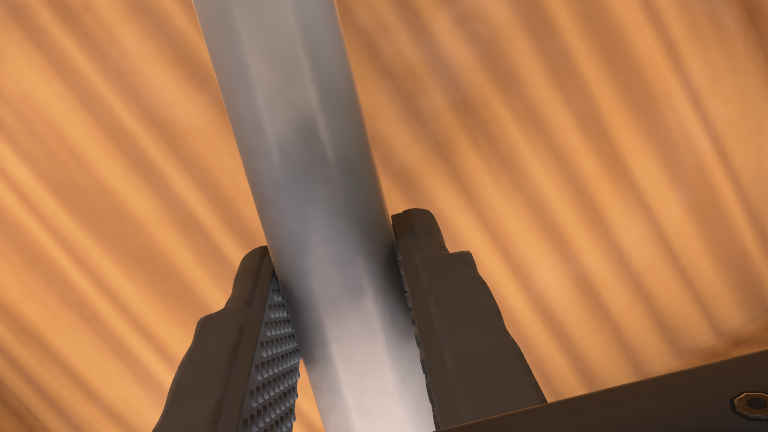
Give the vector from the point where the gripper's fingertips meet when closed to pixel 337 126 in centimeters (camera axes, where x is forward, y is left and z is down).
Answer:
(-4.0, 0.0, -3.4)

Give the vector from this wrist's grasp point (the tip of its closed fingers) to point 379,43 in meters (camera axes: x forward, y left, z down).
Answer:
(0.106, -0.008, -0.089)

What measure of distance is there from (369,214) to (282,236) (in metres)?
0.020

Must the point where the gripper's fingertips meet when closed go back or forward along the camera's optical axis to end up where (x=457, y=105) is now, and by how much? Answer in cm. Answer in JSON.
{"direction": "forward", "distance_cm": 11.7}

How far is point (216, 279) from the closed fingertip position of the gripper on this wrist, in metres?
0.154

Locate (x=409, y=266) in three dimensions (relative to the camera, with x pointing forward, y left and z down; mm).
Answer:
(145, -5, 11)

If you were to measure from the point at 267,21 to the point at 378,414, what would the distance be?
3.73 inches

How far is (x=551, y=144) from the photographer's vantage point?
311mm

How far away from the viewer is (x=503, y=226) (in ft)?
1.056

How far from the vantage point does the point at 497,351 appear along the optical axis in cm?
10.5

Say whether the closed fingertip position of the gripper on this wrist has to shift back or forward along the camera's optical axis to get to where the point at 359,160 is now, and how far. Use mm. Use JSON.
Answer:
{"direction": "back", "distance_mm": 35}

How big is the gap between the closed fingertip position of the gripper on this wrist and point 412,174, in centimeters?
13.2

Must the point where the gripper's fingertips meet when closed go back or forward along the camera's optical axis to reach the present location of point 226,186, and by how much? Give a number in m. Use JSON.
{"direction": "forward", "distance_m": 0.122}

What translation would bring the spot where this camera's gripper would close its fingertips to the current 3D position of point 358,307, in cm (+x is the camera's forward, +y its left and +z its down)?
(-2.9, -0.4, 0.7)

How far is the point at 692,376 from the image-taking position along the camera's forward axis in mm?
72

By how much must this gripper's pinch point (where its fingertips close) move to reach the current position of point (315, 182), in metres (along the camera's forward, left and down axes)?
(-0.038, 0.005, -0.022)

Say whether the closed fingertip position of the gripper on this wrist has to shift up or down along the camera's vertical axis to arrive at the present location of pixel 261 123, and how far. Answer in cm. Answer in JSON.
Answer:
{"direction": "up", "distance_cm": 3.4}

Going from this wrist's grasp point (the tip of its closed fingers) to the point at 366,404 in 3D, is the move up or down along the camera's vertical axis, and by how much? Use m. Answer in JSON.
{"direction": "down", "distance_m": 0.031}

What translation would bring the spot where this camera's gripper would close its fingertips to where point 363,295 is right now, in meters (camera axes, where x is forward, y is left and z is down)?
(-0.030, -0.006, 0.004)
